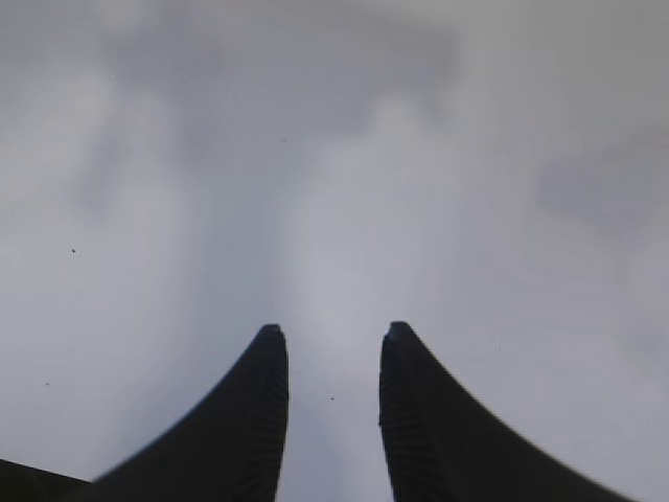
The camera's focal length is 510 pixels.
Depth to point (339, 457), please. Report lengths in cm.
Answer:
28.9 cm
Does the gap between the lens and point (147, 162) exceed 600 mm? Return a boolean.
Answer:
False
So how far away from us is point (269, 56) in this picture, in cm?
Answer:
25.1 cm
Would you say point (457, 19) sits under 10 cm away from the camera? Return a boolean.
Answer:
False
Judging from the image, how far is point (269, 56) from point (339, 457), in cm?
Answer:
21.8 cm
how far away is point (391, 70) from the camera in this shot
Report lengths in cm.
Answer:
25.3 cm
